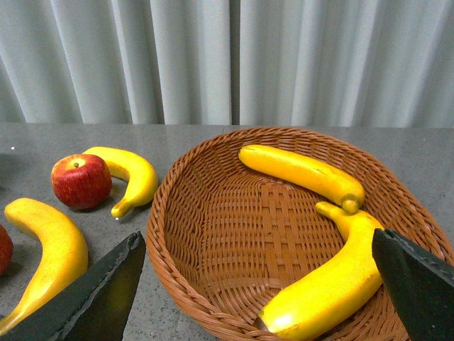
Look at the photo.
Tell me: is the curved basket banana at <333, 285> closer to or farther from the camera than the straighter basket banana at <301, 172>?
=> Closer.
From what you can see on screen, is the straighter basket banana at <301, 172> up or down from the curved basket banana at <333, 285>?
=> Up.
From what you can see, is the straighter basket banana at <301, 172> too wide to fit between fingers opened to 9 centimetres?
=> Nope.
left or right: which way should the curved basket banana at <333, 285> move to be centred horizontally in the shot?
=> Left.
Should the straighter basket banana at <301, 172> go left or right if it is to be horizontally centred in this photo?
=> Left.
